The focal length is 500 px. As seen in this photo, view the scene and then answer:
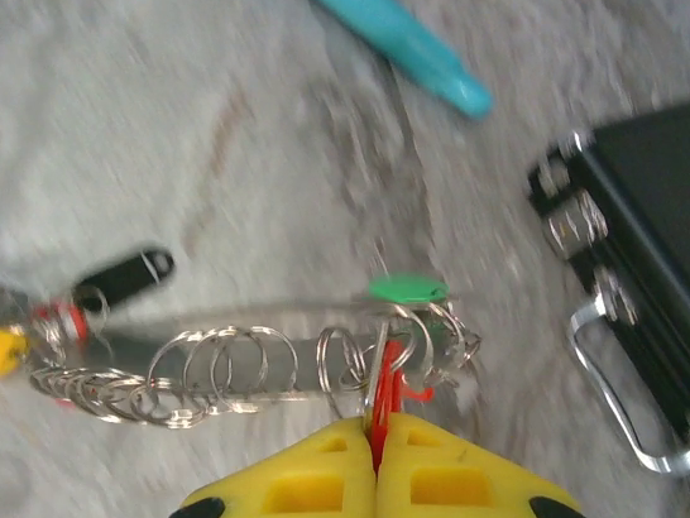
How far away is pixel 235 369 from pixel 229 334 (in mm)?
17

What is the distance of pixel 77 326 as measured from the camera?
22.9cm

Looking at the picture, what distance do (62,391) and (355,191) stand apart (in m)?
0.187

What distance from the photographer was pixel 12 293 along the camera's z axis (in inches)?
9.23

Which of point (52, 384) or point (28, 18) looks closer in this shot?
point (52, 384)

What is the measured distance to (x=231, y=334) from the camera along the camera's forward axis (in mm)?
242

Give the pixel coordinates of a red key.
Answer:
[394, 377]

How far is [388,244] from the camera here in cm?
29.9

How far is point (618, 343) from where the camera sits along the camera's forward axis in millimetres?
310

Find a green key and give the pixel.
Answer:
[406,288]

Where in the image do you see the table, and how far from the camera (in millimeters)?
[154, 118], 295 millimeters

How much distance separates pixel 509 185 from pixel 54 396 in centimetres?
29.8

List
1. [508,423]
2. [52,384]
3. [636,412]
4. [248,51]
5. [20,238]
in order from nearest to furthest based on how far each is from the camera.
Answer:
[52,384] < [20,238] < [508,423] < [636,412] < [248,51]

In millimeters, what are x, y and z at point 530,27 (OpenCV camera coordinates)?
(170, -213, 441)

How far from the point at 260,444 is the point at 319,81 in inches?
9.36

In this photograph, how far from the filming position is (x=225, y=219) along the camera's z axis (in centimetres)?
27.9

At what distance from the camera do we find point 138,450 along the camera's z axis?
219mm

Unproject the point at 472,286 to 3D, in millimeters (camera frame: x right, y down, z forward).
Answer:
(79, 17, 302)

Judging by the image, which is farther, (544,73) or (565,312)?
(544,73)

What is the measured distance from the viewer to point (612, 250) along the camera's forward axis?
0.941 ft

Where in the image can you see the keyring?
(224, 364)
